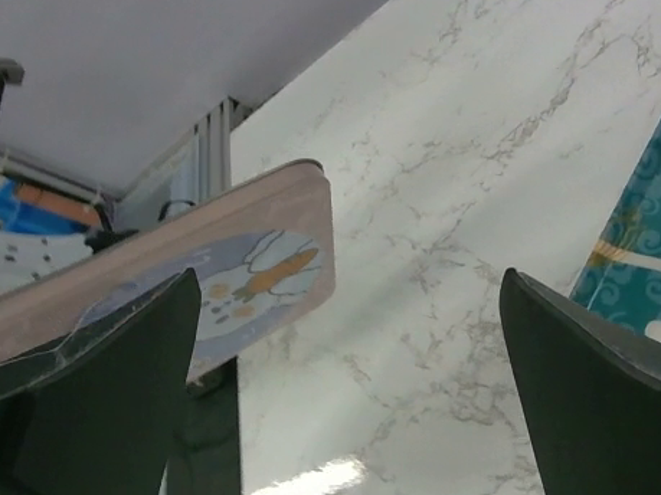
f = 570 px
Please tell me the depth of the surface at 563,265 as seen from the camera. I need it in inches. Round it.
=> 15 in
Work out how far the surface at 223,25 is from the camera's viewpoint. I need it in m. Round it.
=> 0.70 m
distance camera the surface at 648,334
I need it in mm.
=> 327 mm
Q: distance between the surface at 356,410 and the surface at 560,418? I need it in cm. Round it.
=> 37 cm
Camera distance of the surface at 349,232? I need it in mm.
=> 541 mm
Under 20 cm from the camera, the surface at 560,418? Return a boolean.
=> true
